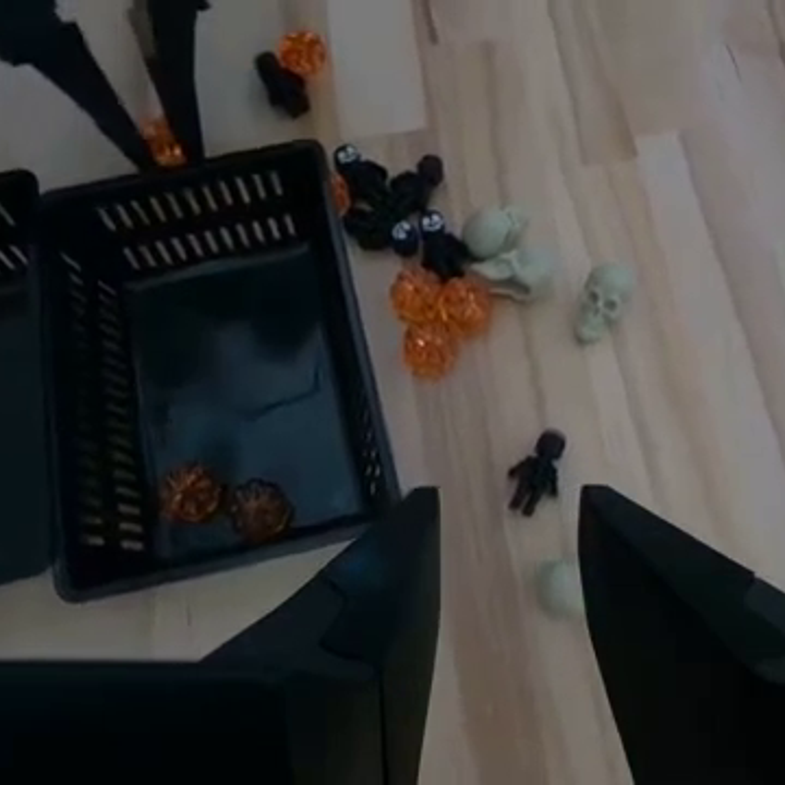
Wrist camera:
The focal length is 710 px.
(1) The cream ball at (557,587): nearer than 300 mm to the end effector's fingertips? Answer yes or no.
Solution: Yes.
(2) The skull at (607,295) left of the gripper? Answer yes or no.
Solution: No.
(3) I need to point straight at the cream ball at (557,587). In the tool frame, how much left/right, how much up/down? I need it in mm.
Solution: 35 mm to the right, 108 mm down.
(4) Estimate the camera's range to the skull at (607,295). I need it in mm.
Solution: 302 mm.
